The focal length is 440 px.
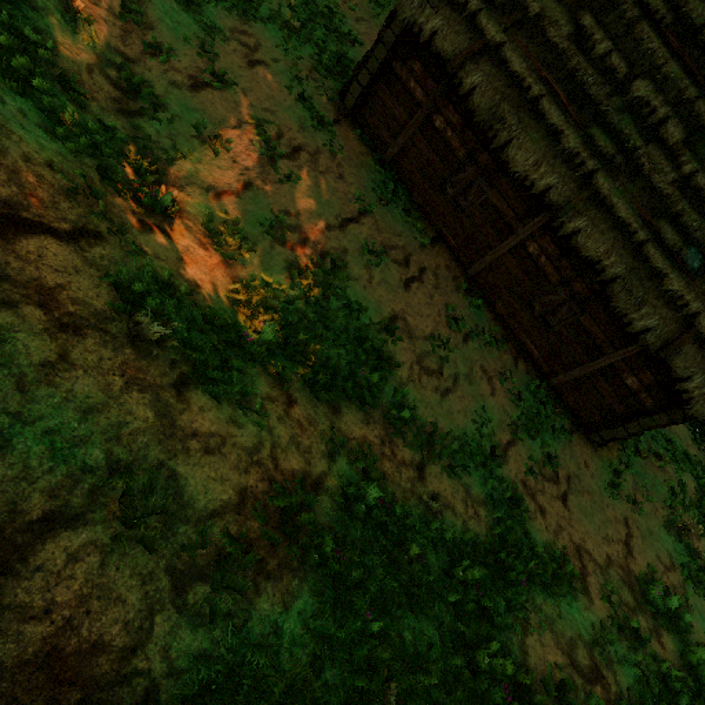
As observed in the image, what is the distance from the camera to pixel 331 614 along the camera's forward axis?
15.4ft

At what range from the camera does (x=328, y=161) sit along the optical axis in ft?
36.9

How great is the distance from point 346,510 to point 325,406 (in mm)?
2228

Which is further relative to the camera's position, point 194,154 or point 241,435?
point 194,154

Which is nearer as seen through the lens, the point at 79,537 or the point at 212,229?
the point at 79,537

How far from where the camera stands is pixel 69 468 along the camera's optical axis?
12.0 ft

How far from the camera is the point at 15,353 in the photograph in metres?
3.76

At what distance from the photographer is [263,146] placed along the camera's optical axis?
1022 cm

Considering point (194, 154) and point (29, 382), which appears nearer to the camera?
point (29, 382)

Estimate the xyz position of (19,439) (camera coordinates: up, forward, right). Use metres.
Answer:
(-0.66, 3.52, -2.51)

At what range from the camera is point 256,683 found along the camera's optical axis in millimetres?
3901

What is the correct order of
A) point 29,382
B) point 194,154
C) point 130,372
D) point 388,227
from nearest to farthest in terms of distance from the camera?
point 29,382, point 130,372, point 194,154, point 388,227

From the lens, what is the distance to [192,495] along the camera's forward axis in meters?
4.28

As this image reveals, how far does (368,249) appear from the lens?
34.8 ft

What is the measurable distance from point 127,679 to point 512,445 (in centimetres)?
915

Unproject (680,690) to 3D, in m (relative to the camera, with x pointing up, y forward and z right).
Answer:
(-6.58, 8.14, 6.40)

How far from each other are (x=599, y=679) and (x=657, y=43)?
41.9 feet

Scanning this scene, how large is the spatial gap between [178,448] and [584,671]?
754 cm

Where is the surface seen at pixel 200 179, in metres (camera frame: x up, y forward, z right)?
(3.40, 8.90, -2.96)

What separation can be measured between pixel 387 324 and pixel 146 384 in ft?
20.3

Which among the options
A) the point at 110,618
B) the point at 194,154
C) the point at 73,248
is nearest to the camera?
the point at 110,618

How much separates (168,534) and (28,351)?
193 centimetres

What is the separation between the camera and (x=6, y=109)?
5.54 metres
